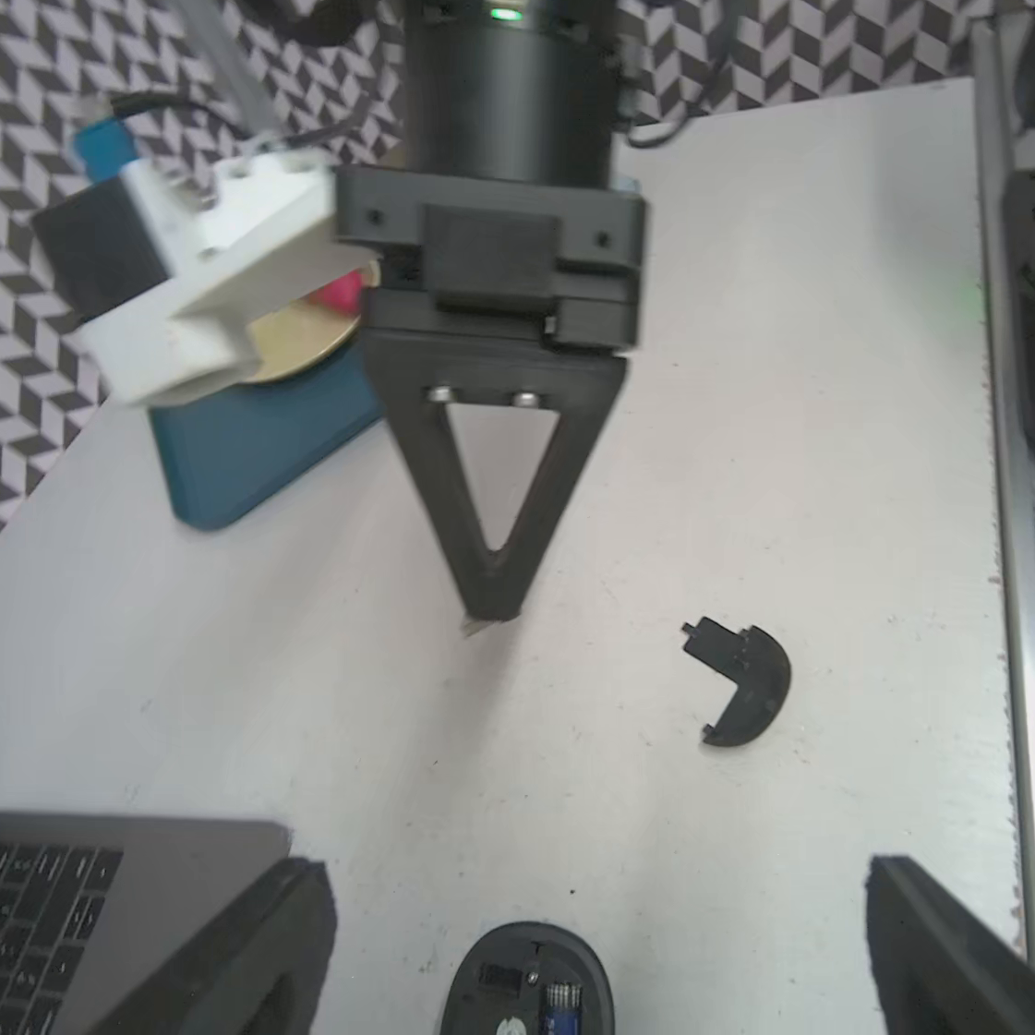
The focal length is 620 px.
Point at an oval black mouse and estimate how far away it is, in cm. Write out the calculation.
Location: (528, 978)
Opposite edges: (453, 978), (607, 978)
Size in pixels = 607 - 453 = 154 px
Actual size ~ 5.5 cm
Depth = focal length * actual size / size in pixels = 620 * 5.5 / 154 = 22.1 cm
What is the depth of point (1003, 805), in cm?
22.4
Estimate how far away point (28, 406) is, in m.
0.54
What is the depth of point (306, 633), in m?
0.34
